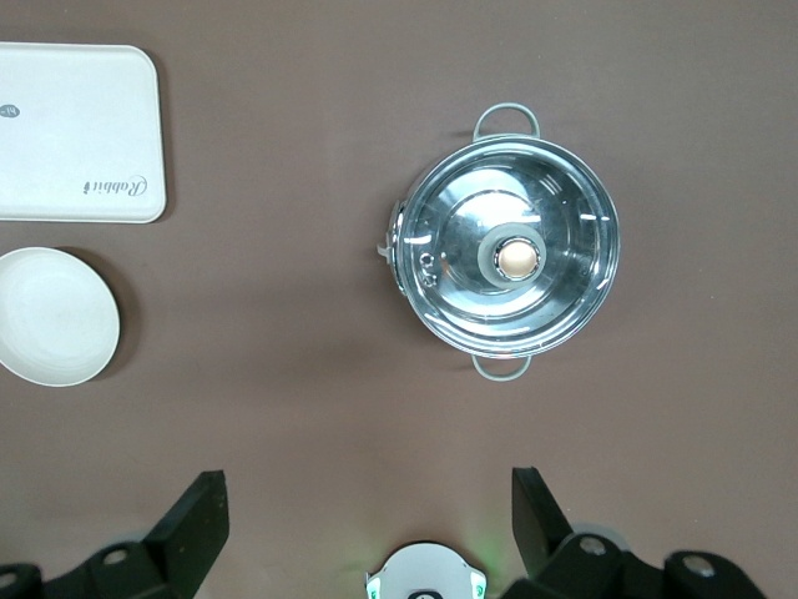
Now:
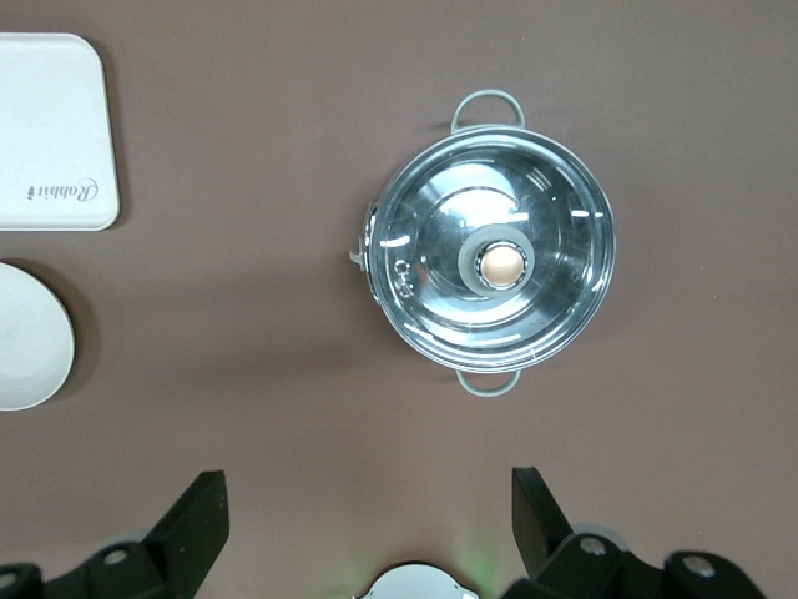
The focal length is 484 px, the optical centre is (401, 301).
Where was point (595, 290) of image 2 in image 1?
[599, 288]
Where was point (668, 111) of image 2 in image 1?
[671, 125]
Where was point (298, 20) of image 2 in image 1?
[335, 36]
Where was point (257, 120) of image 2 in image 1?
[294, 125]
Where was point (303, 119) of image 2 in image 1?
[336, 125]
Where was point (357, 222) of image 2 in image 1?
[383, 220]
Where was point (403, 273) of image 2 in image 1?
[427, 266]
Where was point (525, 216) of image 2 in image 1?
[537, 218]
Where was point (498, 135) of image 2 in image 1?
[515, 143]
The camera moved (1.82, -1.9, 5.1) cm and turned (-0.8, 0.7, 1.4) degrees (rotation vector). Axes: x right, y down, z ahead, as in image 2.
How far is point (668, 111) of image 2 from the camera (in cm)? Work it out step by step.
Same point in image 1: (671, 125)
Lens distortion: small
Without the rotation = (671, 125) rotated by (0.8, -0.7, -1.4) degrees = (660, 112)
Shift in x = 660 - 668 = -8 px, too small to triangulate
Depth ≈ 56.5 cm
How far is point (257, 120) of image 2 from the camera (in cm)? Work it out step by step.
Same point in image 1: (294, 125)
Lens distortion: small
Without the rotation = (294, 125) rotated by (0.8, -0.7, -1.4) degrees = (283, 120)
Shift in x = 283 - 257 = 26 px
Pixels from centre = 283 - 401 = -118 px
Depth = (focal length · move right - pixels from centre · move ahead) / shift = (484 · 1.82 - (-118) · 5.1) / 26 = (880.88 - (-601.8)) / 26 = 1482.68 / 26 = 57.0 cm
